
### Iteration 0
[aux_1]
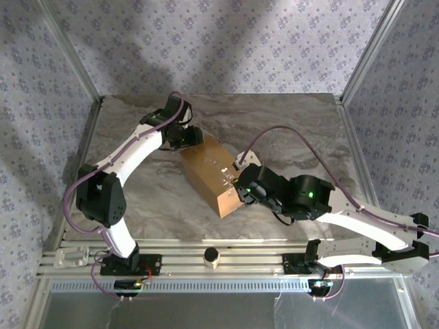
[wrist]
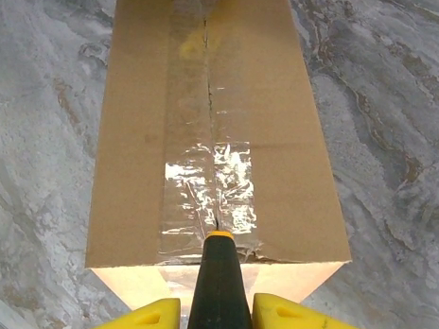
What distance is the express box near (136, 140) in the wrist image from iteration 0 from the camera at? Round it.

Approx. 20 cm.

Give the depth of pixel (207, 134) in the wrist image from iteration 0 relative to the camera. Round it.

Approx. 21 cm.


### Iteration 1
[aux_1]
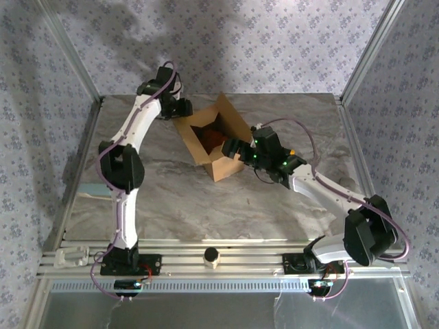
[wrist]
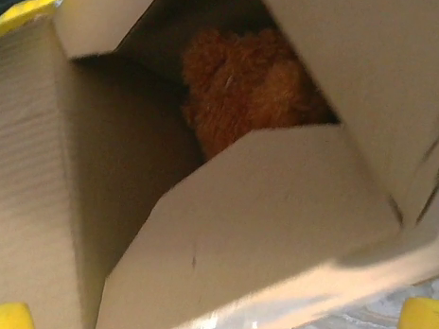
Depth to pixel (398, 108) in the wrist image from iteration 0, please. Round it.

Approx. 45 cm.

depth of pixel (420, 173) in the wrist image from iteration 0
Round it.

Approx. 41 cm.

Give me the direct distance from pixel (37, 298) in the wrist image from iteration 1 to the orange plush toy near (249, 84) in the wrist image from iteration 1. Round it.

Approx. 15 cm.

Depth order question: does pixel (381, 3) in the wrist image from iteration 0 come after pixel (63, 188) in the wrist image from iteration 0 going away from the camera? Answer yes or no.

Yes.

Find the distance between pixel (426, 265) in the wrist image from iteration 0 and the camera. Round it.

Approx. 37 cm.

